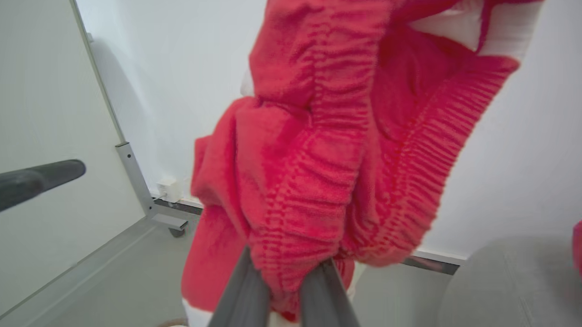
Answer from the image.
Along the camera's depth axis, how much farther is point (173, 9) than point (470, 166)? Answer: 15.5 centimetres
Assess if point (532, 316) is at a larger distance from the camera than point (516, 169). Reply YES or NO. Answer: NO
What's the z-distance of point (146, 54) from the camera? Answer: 78.2 centimetres
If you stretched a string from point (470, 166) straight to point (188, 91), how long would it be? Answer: 82.6 centimetres
